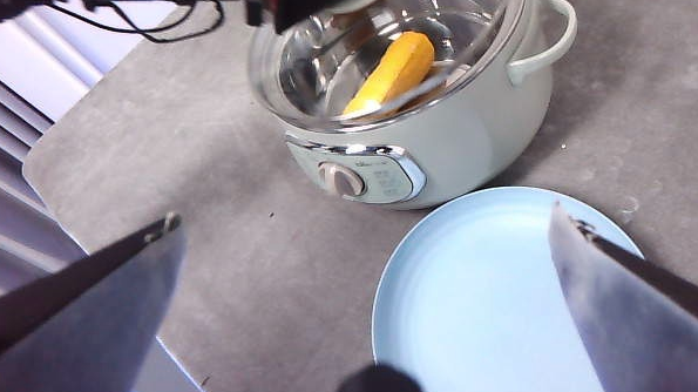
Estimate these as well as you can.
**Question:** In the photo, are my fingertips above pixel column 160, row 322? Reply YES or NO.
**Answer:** YES

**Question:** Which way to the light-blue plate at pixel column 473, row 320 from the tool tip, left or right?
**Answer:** right

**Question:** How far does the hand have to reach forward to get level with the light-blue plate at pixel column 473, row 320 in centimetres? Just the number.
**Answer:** 19.5

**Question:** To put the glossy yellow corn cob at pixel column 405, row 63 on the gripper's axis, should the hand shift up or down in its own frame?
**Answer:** down

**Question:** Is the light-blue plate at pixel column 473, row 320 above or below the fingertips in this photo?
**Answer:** below

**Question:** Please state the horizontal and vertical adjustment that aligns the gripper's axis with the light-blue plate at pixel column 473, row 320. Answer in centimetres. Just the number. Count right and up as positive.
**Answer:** 7.5, -20.1

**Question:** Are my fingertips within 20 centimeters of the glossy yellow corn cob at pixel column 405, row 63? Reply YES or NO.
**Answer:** NO

